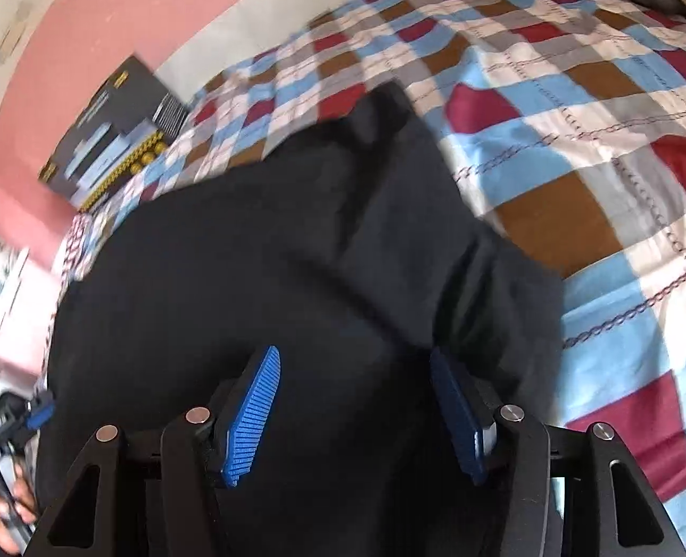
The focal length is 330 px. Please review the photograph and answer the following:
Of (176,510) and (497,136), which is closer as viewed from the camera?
(176,510)

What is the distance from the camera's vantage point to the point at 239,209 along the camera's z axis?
17.3 cm

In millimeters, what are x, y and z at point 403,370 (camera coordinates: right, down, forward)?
(24, 37, 126)

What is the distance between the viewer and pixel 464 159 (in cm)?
23.0

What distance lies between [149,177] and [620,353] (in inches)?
32.31

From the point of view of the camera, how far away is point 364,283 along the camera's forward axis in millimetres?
136

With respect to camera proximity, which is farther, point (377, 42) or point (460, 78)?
point (377, 42)

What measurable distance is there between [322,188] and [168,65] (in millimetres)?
844

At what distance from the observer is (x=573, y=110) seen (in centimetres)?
20.3

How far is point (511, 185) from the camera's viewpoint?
20.3 cm

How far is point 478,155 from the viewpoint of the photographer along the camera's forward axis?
22.9 centimetres

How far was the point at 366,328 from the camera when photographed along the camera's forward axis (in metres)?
0.13

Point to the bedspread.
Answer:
[621, 176]

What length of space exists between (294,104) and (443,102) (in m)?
0.26

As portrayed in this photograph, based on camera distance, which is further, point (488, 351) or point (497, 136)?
point (497, 136)

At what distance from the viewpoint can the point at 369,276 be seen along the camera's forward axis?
0.14 m

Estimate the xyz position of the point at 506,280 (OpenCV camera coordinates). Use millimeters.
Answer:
(68, 1, 125)

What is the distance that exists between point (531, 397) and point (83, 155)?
37.43 inches
